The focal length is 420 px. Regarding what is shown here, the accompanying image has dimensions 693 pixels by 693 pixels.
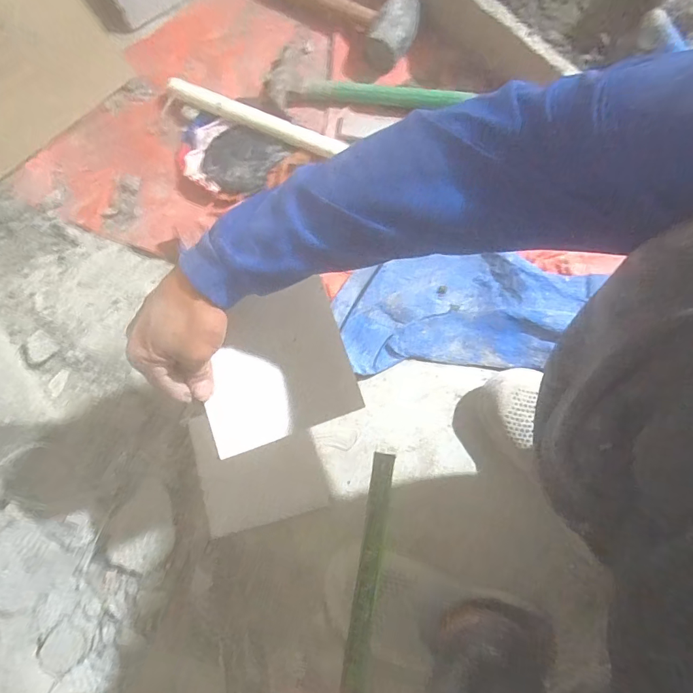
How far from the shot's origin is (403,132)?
29.0 cm

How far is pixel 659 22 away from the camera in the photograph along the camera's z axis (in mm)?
549

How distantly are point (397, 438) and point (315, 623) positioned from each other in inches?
9.38

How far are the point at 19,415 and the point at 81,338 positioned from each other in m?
0.125

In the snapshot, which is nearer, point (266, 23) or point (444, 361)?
point (444, 361)

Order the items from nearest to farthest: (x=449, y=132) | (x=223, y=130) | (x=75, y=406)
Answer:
(x=449, y=132) < (x=75, y=406) < (x=223, y=130)

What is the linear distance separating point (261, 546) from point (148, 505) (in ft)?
0.488

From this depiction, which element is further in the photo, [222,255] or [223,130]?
[223,130]

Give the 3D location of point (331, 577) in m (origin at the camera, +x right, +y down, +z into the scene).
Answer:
(-0.019, 0.279, 0.513)

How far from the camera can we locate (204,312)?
317 millimetres

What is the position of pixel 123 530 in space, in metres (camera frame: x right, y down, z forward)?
(-0.270, 0.223, 0.515)

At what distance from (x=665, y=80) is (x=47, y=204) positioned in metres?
0.699

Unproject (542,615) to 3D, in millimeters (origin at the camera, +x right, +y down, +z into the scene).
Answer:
(223, 306, 484)

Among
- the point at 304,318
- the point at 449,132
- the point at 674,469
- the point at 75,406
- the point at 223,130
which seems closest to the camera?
the point at 674,469

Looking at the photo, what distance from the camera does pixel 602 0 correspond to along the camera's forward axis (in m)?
0.625

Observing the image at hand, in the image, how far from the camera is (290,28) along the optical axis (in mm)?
661

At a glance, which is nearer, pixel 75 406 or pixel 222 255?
pixel 222 255

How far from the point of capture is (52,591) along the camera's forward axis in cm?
48.3

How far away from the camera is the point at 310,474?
1.777ft

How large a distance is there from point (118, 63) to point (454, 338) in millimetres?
618

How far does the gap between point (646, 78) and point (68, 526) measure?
2.182ft

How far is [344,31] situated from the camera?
63.9 cm

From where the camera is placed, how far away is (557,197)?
26.3cm
